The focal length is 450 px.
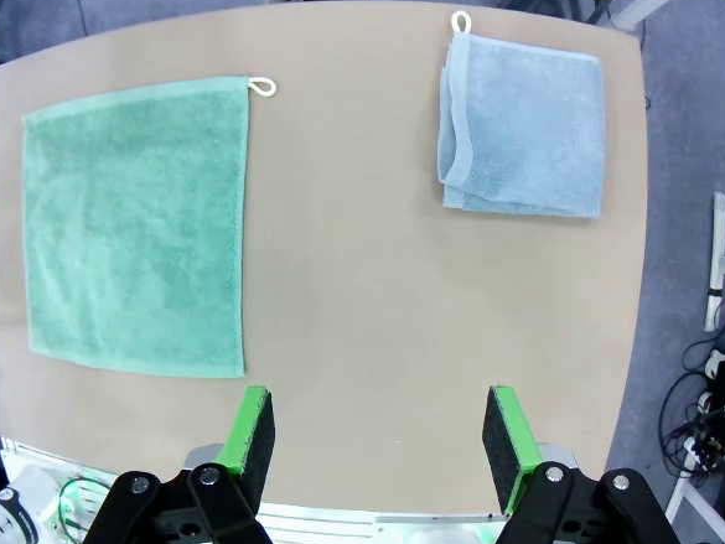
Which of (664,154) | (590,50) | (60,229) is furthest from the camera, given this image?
(664,154)

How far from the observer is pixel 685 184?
1.248m

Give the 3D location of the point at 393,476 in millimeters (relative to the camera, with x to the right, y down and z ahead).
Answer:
(37, 244, 498)

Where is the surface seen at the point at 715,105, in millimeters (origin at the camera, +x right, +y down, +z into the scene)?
(1292, -625, 1196)

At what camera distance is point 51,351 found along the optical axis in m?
0.513

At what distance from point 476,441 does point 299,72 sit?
0.459 meters

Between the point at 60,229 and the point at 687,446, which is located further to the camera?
the point at 687,446

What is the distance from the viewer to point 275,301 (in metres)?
0.480

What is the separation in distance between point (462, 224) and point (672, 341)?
1.353 meters

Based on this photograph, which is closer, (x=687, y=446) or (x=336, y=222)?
(x=336, y=222)

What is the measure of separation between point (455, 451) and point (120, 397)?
42.9cm

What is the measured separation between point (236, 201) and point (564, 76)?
14.83 inches

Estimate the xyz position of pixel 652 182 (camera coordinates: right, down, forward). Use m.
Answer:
(0.965, -0.306, 1.260)

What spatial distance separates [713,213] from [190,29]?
1.665m

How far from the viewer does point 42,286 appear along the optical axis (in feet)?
1.645

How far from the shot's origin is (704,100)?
3.932 ft

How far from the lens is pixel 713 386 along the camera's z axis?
4.066 ft

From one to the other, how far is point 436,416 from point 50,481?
78.9cm

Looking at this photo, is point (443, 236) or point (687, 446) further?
point (687, 446)

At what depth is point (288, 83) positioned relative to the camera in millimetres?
450

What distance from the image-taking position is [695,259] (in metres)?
1.277

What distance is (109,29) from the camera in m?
1.322

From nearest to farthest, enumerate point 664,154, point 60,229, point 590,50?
point 590,50, point 60,229, point 664,154
